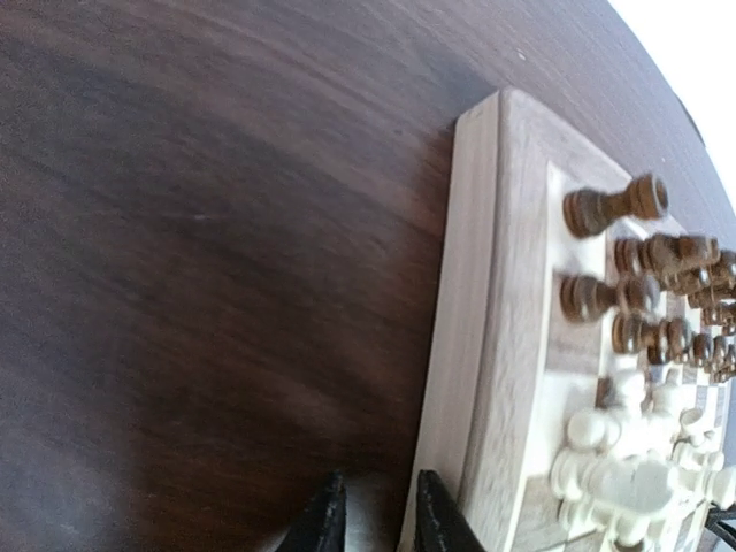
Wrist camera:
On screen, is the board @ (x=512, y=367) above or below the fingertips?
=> The board @ (x=512, y=367) appears above the fingertips in the image.
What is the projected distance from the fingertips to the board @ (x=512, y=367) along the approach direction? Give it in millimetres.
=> 12 mm or so.
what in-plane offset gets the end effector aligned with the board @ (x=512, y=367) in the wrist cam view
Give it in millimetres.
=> Shift it 32 mm right and 31 mm up.
